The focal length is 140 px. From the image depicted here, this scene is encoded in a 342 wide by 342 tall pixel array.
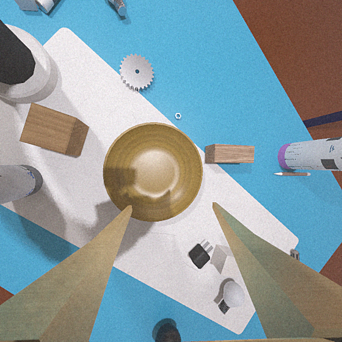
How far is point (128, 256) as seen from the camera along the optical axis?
0.783 feet

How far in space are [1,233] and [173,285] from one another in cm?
29.0

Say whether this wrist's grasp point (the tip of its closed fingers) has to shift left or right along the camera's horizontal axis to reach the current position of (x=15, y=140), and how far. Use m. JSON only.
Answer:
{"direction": "left", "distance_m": 0.223}

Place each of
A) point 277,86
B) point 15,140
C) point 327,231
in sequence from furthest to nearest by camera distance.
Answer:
point 327,231
point 277,86
point 15,140

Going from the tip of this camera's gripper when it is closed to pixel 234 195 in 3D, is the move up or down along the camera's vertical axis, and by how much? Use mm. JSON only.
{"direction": "down", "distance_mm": 21}

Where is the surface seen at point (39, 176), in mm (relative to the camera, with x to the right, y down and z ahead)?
(-192, 8, 197)

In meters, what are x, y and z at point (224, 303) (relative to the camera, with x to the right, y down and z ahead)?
(0.105, 0.260, 0.265)

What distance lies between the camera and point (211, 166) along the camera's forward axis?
0.265 meters

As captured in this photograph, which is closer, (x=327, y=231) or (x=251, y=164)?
(x=251, y=164)

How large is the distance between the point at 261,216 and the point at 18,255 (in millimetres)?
442

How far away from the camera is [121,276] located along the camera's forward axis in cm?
23.9

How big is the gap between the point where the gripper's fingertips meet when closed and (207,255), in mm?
188

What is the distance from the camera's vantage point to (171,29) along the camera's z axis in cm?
23.4

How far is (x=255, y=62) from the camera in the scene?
0.275 m

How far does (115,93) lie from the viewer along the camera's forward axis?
0.717 feet

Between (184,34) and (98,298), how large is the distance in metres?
0.353

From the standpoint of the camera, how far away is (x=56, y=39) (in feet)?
0.646

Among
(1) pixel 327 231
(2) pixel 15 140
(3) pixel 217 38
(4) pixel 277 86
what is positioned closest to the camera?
(2) pixel 15 140

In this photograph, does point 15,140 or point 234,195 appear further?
point 234,195

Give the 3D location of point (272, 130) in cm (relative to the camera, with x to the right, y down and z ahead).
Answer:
(22.0, -8.7, 29.4)

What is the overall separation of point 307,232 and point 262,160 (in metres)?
0.230

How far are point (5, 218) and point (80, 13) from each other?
321 mm

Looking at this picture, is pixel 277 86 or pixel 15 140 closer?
pixel 15 140

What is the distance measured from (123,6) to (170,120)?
6.72 inches

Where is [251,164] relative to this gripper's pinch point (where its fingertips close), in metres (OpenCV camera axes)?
(0.169, -0.044, 0.170)

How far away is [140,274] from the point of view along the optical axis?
0.806 ft

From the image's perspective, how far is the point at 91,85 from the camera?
210mm
